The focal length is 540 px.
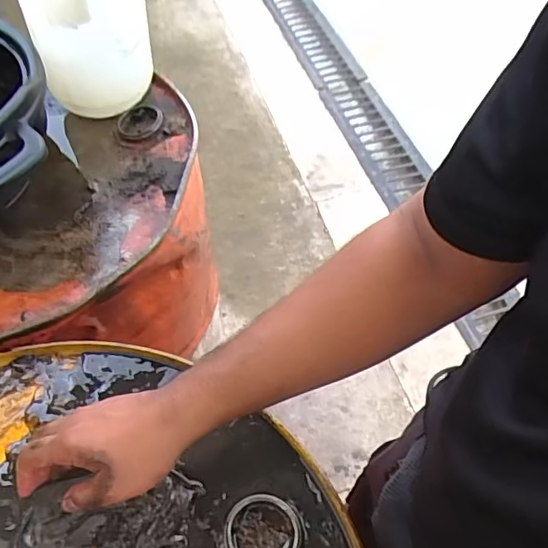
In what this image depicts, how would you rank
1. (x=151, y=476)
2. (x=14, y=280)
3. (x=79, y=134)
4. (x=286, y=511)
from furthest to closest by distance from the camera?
(x=79, y=134), (x=14, y=280), (x=286, y=511), (x=151, y=476)

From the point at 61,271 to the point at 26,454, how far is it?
0.283 meters

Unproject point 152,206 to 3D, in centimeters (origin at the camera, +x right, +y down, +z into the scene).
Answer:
(-15.6, -8.6, 68.5)

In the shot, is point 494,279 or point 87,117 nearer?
point 494,279

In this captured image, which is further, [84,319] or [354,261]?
[84,319]

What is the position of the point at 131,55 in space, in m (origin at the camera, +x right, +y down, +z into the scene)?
(-0.196, -0.298, 0.745)

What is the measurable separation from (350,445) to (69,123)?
1028 millimetres

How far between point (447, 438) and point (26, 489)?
0.330m

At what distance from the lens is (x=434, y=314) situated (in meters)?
0.416

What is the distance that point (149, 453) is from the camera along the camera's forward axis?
1.263ft

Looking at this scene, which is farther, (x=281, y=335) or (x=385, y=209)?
(x=385, y=209)

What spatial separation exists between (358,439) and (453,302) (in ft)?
3.519

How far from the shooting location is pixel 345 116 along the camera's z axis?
7.606 ft

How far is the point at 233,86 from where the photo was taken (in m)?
2.368

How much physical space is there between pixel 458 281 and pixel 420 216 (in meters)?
0.055

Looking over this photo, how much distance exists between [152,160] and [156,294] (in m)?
0.182

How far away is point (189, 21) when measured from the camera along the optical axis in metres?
2.628

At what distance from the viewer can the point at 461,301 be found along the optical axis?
41.1cm

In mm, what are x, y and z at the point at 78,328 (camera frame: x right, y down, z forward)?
(-244, 67, 648)

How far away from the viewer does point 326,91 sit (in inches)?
92.45

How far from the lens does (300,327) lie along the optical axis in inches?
15.97

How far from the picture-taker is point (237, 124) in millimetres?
2155

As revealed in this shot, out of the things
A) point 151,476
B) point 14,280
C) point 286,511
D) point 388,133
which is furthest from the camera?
point 388,133
